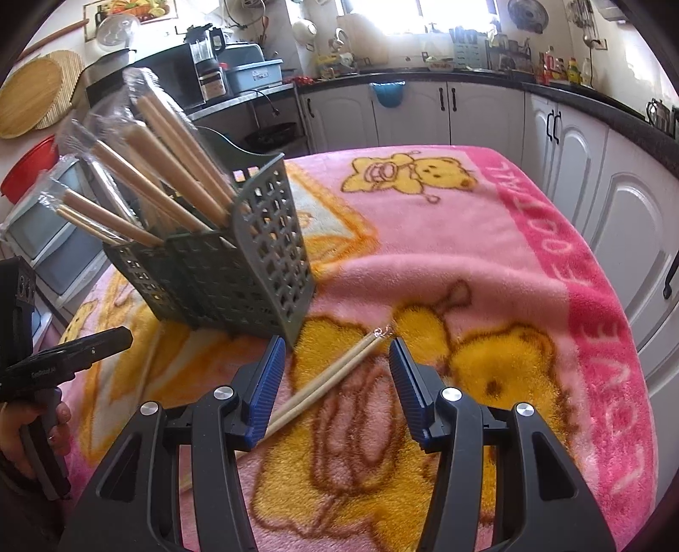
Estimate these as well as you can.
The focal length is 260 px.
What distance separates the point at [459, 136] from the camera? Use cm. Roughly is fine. Depth: 110 centimeters.
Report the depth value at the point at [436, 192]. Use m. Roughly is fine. Depth: 0.32 meters.
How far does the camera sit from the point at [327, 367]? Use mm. Maybe 174 millimeters.
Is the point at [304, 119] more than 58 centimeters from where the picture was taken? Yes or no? yes
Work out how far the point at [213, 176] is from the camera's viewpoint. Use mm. Looks like 100 millimeters.
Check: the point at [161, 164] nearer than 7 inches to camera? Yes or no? yes
